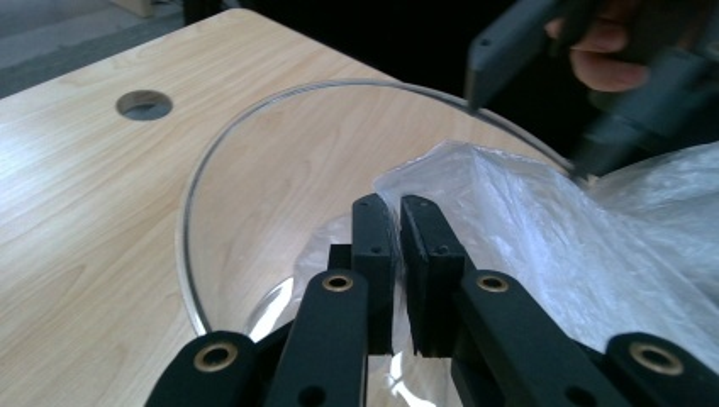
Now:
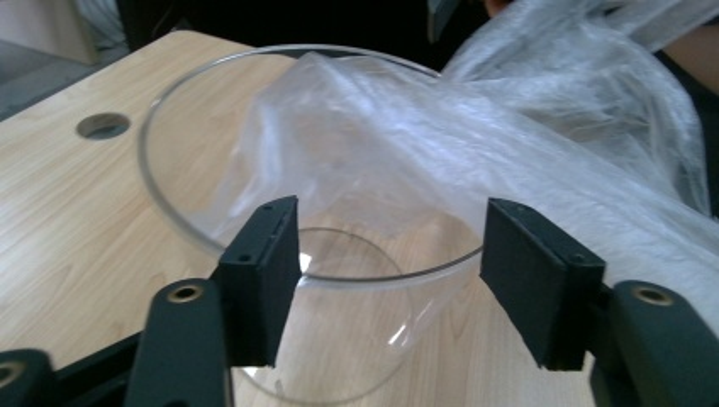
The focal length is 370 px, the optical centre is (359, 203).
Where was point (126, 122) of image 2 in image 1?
[168, 104]
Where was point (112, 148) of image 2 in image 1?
[149, 132]
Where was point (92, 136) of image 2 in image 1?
[130, 113]
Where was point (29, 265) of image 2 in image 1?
[42, 257]
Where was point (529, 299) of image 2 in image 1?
on the gripper
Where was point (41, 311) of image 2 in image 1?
[45, 315]
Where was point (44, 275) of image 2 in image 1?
[56, 272]
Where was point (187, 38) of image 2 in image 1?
[246, 18]
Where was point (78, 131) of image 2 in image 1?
[118, 106]
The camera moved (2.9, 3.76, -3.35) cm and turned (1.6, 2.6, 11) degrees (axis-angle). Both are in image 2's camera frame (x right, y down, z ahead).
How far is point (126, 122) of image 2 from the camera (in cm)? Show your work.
Match in image 1: (168, 104)
Lens distortion: small
Without the rotation = (168, 104) rotated by (-1.6, -2.6, -11) degrees = (133, 153)
Parallax in y = 153 − 122 = 31 px
Pixels from centre = 153 − 203 = -50 px
Depth = (focal length × move down − pixels from centre × move ahead) ÷ parallax = (370 × 3.76 − (-50) × (-3.35)) ÷ 31 = (1391.2 − 167.5) ÷ 31 = 1223.7 ÷ 31 = 39.5 cm
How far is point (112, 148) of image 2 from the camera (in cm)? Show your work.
Match in image 1: (149, 132)
Lens distortion: small
Without the rotation = (149, 132) rotated by (-1.6, -2.6, -11) degrees = (118, 185)
Parallax in y = 185 − 148 = 37 px
Pixels from centre = 185 − 203 = -18 px
Depth = (focal length × move down − pixels from centre × move ahead) ÷ parallax = (370 × 3.76 − (-18) × (-3.35)) ÷ 37 = (1391.2 − 60.3) ÷ 37 = 1330.9 ÷ 37 = 36.0 cm
